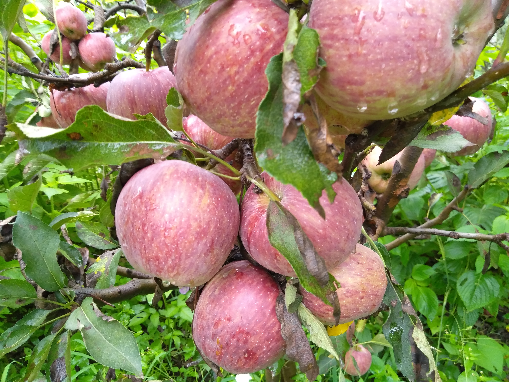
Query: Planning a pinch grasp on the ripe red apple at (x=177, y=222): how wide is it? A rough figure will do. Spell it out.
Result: Eight centimetres
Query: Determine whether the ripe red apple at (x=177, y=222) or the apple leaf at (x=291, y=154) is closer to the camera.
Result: The apple leaf
